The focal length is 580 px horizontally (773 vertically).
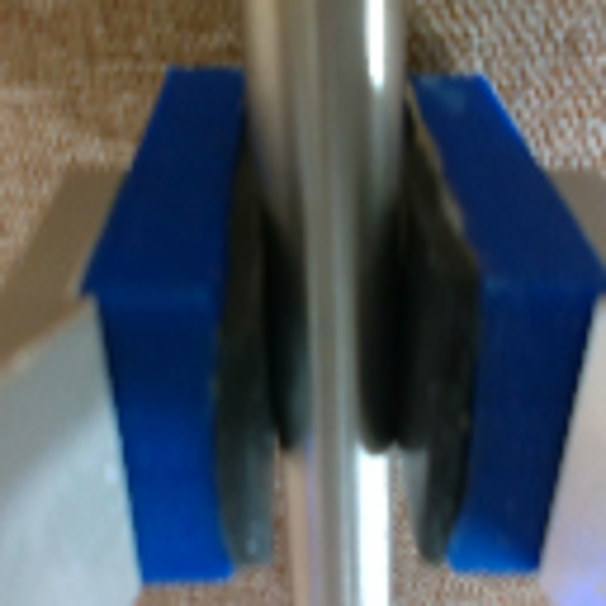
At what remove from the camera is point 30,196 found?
0.281m
